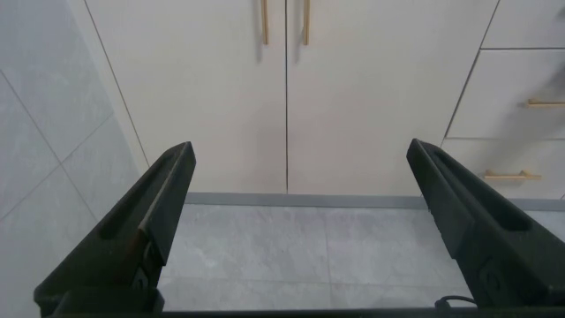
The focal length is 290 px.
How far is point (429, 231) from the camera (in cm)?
93.7
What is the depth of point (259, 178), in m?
0.880
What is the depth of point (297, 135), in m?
0.769
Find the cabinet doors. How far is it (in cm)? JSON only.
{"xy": [282, 88], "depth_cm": 68.2}
